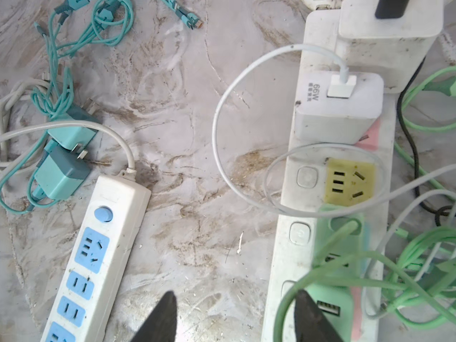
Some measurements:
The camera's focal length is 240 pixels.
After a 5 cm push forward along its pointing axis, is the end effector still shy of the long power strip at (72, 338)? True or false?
true
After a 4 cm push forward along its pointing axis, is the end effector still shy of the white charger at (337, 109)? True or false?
true
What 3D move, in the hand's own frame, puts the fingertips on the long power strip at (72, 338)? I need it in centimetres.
15.5 cm to the left, 14.8 cm down, 7.1 cm forward
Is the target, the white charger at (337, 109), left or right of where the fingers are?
right
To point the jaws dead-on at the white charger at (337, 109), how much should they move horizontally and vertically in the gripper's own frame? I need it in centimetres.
6.1 cm to the right, 5.2 cm up
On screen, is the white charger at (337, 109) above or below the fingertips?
above
